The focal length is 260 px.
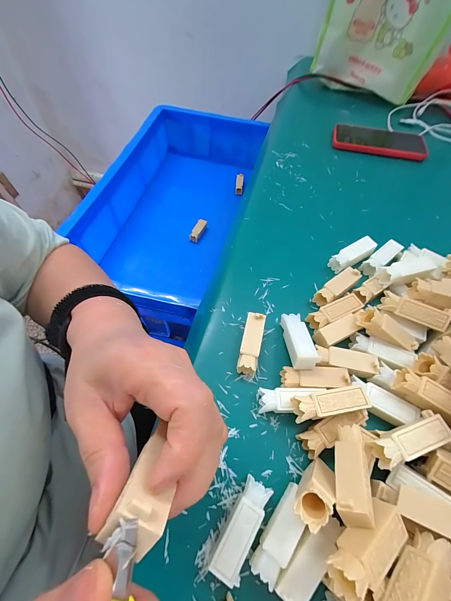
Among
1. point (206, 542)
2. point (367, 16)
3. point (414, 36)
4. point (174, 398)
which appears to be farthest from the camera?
point (367, 16)

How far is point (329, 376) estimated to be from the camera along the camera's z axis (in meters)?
0.246

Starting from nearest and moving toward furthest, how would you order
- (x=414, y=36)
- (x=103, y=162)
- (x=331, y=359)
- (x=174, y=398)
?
(x=174, y=398) < (x=331, y=359) < (x=414, y=36) < (x=103, y=162)

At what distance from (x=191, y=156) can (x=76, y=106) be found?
60.2cm

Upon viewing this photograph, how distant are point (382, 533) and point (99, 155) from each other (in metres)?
1.487

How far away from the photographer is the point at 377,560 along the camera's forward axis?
0.155 meters

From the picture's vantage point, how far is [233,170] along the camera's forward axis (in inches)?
30.73

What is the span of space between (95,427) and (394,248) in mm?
371

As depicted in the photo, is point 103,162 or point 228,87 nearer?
point 228,87

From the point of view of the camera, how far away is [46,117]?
111.4 cm

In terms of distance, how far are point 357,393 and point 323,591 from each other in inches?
5.51

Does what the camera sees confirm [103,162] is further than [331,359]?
Yes

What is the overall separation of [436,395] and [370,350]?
61mm

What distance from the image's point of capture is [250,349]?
25.7cm

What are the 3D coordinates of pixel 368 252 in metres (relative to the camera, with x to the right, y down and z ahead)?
(0.181, -0.060, 0.328)

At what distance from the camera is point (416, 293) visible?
0.875ft

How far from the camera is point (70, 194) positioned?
132.7cm

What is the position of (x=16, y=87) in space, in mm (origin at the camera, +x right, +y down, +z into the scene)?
(-822, -839, 1033)

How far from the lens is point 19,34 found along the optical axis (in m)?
0.889

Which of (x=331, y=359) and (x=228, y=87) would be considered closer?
(x=331, y=359)

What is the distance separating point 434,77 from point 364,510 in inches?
31.62

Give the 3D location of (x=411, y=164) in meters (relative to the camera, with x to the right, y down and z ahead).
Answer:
(0.332, -0.242, 0.463)

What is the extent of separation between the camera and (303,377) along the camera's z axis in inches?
9.61
